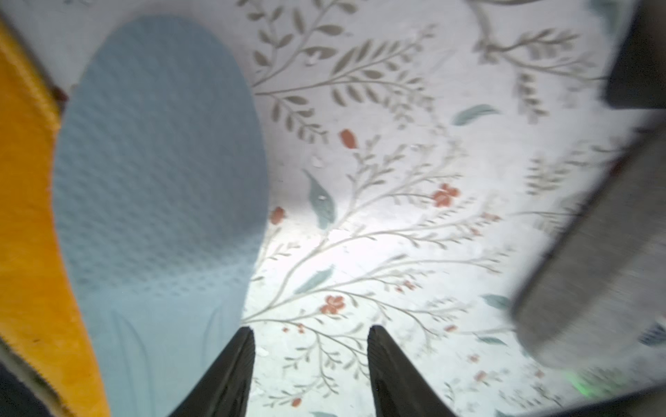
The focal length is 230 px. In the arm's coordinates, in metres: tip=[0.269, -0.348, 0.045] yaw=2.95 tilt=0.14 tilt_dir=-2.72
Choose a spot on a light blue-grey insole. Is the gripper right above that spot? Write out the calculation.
Light blue-grey insole: pixel (162, 162)
Spot straight below the gripper: (309, 273)
Offset right in the picture ≈ -0.062 m
Offset up in the picture ≈ 0.061 m
Picture right, in the arm's axes = (cos(yaw), sin(yaw)) = (cos(2.95), sin(2.95)) = (-0.982, 0.190)
Picture up, in the arm's axes = (-sin(yaw), cos(yaw)) = (-0.190, -0.982)
Move = offset right × picture right + offset up × picture up = -0.062 × (-0.982, 0.190) + 0.061 × (-0.190, -0.982) = (0.049, -0.072) m
Target = tip + move = (0.269, -0.348) + (0.049, -0.072) = (0.318, -0.420) m
Length of the move = √(0.049² + (-0.072)²) = 0.087 m
Lined up (within 0.02 m)? 0.087 ≥ 0.02, so no
